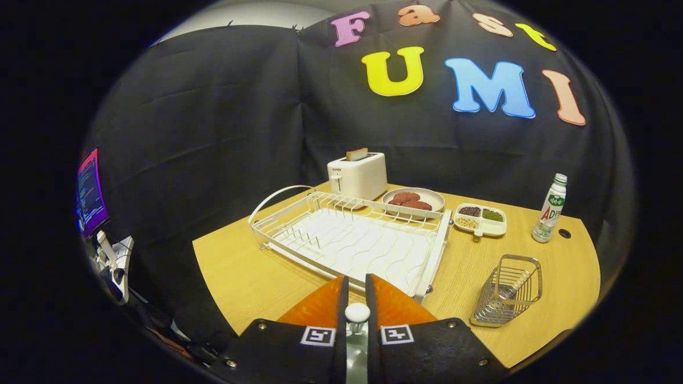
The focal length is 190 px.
Operator: is the desk at (242, 275) closer than 600 mm to the camera
Options: No | Yes
Robot: Yes
Operator: Which has more distance from the camera: the dish rack at (354, 247) or the spot at (223, 188)?
Options: the dish rack at (354, 247) | the spot at (223, 188)
Robot: the spot at (223, 188)
Operator: How far from the camera would you say the basket at (508, 290) is?
Options: 541 mm | 100 mm | 308 mm | 176 mm
Robot: 176 mm
Operator: which is deeper the spot at (456, 217) or the spot at (217, 100)
Options: the spot at (456, 217) | the spot at (217, 100)
Robot: the spot at (217, 100)
Operator: Range to the spot at (392, 109)?
Options: 734 mm | 1178 mm
Robot: 734 mm
